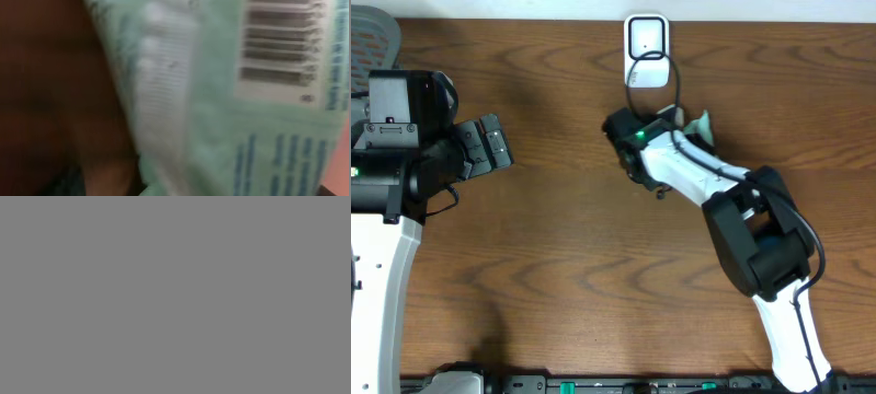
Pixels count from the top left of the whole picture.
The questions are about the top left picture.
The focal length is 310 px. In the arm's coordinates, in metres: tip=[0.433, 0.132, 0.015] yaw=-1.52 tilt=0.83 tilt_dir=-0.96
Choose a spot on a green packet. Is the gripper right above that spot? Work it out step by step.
Green packet: pixel (249, 115)
Where the gripper would land: (127, 171)
Gap right in the picture ≈ -0.007 m (as if seen from straight overhead; perspective puts the point's pixel right of the landing spot)
Gap up in the picture ≈ 0.027 m
Picture right, in the arm's axes = (cos(yaw), sin(yaw)) = (cos(-1.52), sin(-1.52)) = (0.051, -0.999)
Picture up, in the arm's axes = (-sin(yaw), cos(yaw)) = (0.999, 0.051)
Move = gap right × picture right + gap up × picture up = -0.007 × (0.051, -0.999) + 0.027 × (0.999, 0.051) = (0.027, 0.008) m
Target = tip + move = (0.433, 0.132) + (0.027, 0.008) = (0.460, 0.140) m
Distance to move = √(0.027² + 0.008²) = 0.028 m
Lined up (within 0.02 m)? 0.028 ≥ 0.02, so no
